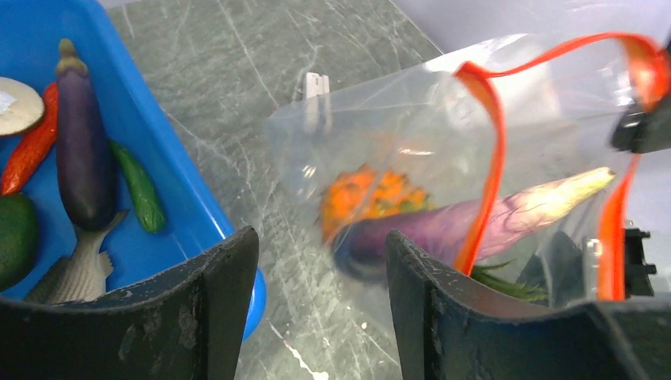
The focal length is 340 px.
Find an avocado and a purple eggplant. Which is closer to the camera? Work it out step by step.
Avocado: at (20, 229), depth ≈ 30.8 cm
Purple eggplant: at (85, 164), depth ≈ 34.6 cm
Depths: 30.8 < 34.6
Closer to the camera: avocado
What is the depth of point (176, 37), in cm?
50.8
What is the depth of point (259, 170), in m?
0.47
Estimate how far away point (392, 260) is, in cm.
12.5
